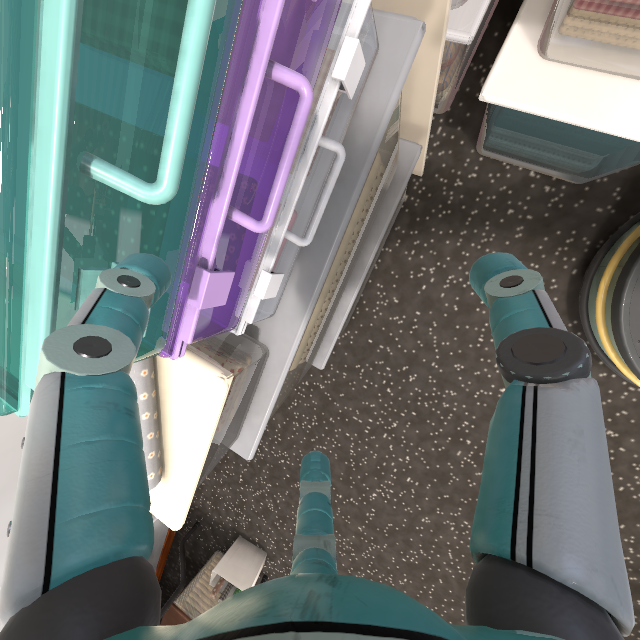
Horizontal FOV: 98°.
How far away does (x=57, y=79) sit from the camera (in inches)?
3.93

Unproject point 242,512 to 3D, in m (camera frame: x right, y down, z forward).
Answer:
(-0.407, 1.012, 1.456)

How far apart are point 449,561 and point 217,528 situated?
1.189 metres

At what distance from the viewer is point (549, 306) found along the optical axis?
7.8 cm

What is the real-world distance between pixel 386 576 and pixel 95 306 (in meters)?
1.660

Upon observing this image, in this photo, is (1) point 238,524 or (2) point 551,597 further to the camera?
(1) point 238,524

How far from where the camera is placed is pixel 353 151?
0.349m

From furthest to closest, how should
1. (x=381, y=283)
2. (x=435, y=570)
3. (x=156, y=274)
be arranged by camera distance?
(x=435, y=570) → (x=381, y=283) → (x=156, y=274)

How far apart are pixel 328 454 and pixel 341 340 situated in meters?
0.524

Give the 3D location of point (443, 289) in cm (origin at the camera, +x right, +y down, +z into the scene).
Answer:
(42.2, -10.4, 94.6)

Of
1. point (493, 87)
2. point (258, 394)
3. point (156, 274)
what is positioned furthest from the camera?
point (493, 87)

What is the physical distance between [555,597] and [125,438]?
0.241 ft

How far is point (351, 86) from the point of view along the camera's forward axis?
0.869ft

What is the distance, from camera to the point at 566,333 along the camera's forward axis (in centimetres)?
6.6

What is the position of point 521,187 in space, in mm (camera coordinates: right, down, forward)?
(601, -395, 826)

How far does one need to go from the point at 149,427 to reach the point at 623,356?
3.118 feet

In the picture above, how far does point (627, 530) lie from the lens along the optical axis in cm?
89.1

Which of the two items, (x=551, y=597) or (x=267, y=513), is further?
(x=267, y=513)

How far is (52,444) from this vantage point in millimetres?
48

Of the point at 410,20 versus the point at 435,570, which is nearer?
the point at 410,20

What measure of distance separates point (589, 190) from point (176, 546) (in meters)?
2.566

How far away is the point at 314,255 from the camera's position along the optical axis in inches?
15.35

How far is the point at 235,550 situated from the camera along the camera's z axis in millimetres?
1418
